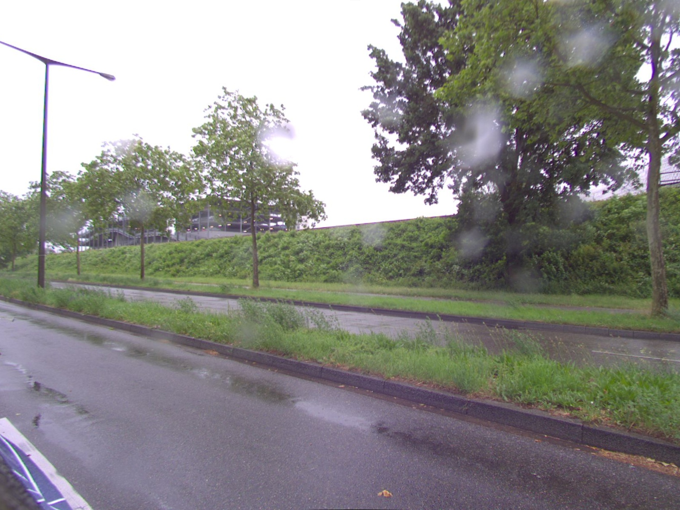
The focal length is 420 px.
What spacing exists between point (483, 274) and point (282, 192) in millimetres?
13625

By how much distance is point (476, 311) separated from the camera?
1423cm

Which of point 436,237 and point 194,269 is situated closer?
point 436,237

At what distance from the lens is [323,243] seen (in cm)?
4257

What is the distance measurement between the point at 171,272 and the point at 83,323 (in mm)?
43681

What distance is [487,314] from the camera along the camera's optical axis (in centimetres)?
1245

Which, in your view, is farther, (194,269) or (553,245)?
(194,269)

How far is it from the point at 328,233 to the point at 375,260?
11.5m

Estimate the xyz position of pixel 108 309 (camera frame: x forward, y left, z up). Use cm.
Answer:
(1089, 579, -132)

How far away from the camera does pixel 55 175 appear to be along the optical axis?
44.8m

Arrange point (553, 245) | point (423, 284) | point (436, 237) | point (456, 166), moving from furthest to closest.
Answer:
point (436, 237) > point (423, 284) > point (553, 245) > point (456, 166)

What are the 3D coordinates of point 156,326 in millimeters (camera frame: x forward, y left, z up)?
(8853, 3739, -1425)

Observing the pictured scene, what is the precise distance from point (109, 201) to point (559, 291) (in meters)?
29.3

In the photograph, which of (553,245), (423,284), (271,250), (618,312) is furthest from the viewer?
(271,250)

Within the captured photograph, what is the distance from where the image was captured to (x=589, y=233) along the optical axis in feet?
71.2

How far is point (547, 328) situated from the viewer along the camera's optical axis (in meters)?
10.9

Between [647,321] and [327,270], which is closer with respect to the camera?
[647,321]

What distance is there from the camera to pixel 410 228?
36978 mm

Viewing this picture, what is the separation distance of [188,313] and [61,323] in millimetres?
3258

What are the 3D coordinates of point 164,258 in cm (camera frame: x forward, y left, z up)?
(6192, 2511, -52)

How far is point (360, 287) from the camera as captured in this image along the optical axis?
30.8 metres

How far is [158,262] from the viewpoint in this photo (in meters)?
61.7

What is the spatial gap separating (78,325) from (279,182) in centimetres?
1585
